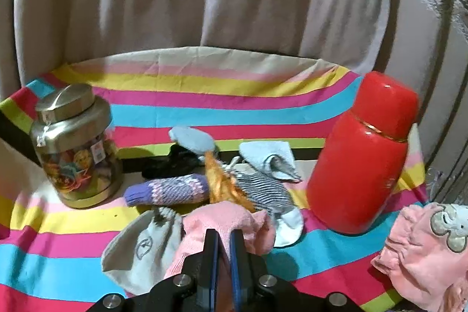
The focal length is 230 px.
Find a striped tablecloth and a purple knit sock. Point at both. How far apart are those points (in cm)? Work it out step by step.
Striped tablecloth: at (40, 252), depth ≈ 23.7 cm
Purple knit sock: at (170, 191), depth ≈ 29.8 cm
Difference across the image ≈ 21.1 cm
Depth difference = 29.8 − 23.7 = 6.1 cm
Straight-line distance = √(difference across the image² + depth difference²) = √(21.1² + 6.1²) = 22.0 cm
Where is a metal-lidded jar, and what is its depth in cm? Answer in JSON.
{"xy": [76, 149], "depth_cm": 25.6}
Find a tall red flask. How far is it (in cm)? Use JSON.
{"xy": [362, 156], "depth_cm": 23.9}
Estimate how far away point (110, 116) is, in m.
0.303
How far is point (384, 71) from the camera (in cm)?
54.3
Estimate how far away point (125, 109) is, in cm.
50.3
